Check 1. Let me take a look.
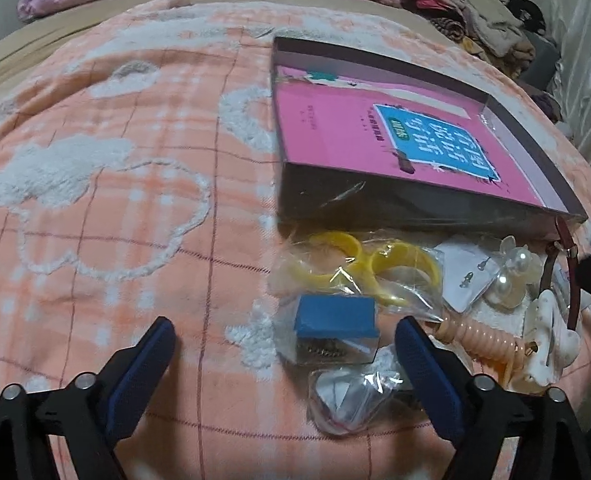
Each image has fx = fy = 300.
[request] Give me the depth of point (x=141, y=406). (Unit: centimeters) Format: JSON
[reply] {"answer_cm": 7}
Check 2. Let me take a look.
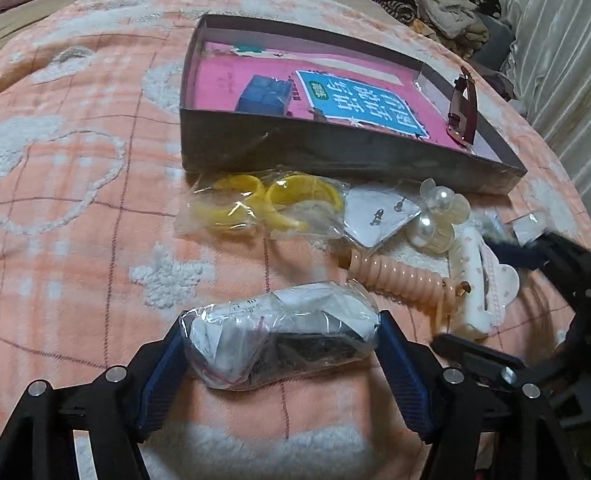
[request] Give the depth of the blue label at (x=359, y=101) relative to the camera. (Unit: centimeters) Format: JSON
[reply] {"answer_cm": 25}
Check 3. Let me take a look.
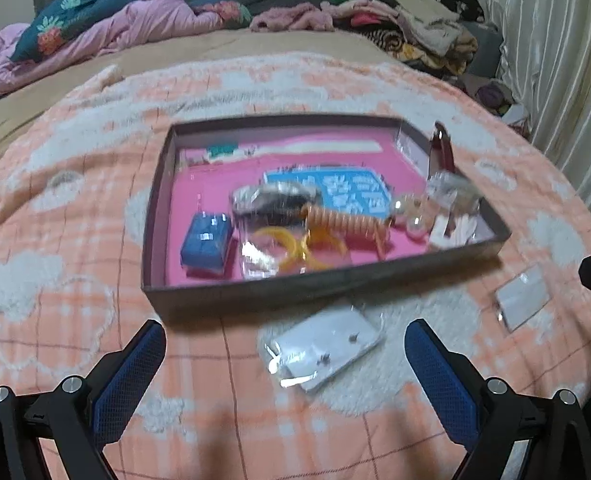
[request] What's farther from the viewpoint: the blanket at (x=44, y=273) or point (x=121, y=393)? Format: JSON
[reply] {"answer": "blanket at (x=44, y=273)"}
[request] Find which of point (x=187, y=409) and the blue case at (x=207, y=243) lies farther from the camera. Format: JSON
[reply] {"answer": "blue case at (x=207, y=243)"}
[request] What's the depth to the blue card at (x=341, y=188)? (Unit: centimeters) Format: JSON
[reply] {"answer_cm": 29}
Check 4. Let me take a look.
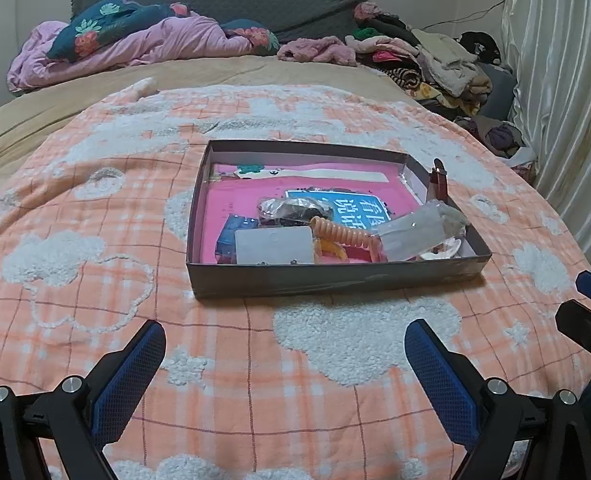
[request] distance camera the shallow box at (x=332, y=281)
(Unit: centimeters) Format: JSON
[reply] {"answer_cm": 24}
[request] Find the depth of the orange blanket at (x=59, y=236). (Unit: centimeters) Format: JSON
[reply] {"answer_cm": 25}
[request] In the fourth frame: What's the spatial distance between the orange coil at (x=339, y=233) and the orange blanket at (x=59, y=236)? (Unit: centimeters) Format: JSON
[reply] {"answer_cm": 31}
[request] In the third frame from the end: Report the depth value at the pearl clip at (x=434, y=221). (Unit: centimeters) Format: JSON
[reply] {"answer_cm": 17}
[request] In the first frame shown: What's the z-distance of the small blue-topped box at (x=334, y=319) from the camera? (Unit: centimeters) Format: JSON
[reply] {"answer_cm": 10}
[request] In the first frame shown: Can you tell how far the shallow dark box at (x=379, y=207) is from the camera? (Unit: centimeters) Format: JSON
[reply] {"answer_cm": 15}
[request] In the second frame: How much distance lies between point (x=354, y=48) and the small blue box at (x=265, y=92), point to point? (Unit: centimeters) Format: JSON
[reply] {"answer_cm": 22}
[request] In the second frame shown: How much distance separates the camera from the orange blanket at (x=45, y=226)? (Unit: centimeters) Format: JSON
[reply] {"answer_cm": 11}
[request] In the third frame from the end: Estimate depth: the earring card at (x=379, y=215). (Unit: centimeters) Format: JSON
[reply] {"answer_cm": 15}
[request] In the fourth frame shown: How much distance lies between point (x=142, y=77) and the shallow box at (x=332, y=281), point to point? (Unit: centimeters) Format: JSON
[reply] {"answer_cm": 111}
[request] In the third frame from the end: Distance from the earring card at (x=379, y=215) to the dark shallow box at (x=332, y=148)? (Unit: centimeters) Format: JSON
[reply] {"answer_cm": 5}
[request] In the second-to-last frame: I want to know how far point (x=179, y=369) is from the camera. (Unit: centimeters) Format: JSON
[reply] {"answer_cm": 16}
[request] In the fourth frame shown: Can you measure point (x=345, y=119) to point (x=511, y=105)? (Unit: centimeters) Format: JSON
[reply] {"answer_cm": 170}
